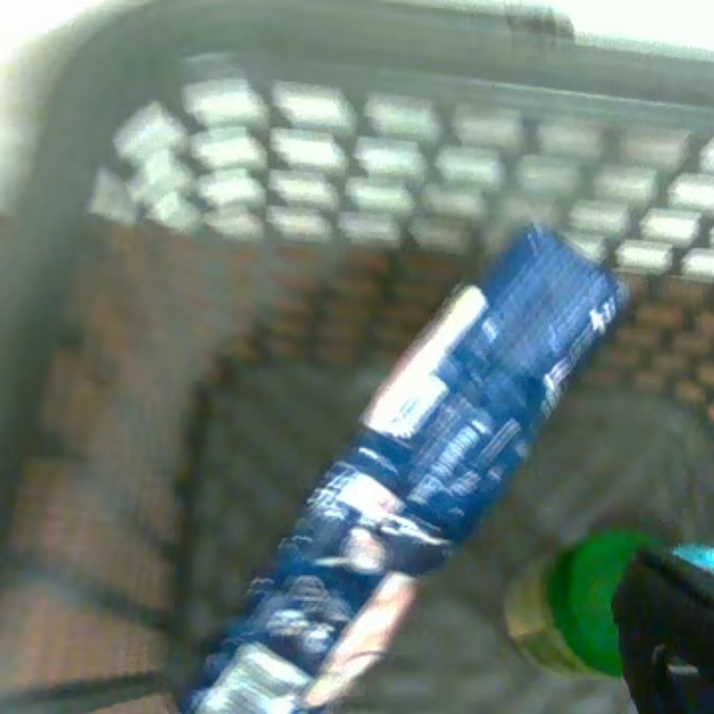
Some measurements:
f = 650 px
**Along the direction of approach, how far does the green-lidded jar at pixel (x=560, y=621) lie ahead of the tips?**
About 15.2 cm.

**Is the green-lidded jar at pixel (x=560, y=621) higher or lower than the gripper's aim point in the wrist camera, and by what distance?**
Down: 17.8 cm.

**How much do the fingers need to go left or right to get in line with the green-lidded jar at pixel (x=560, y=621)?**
Right: 12.5 cm.

